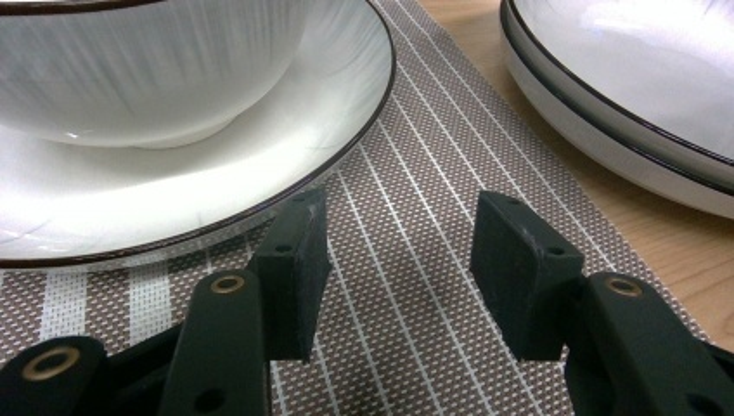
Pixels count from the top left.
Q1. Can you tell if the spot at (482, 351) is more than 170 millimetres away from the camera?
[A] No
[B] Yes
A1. [A]

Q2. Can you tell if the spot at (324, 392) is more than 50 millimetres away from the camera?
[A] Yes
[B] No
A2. [A]

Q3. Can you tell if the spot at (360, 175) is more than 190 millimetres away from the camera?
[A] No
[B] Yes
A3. [A]

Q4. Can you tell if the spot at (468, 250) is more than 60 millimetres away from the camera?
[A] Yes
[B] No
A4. [A]

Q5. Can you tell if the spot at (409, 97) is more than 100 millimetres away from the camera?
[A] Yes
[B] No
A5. [A]

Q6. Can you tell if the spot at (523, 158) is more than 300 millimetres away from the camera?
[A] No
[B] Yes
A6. [A]

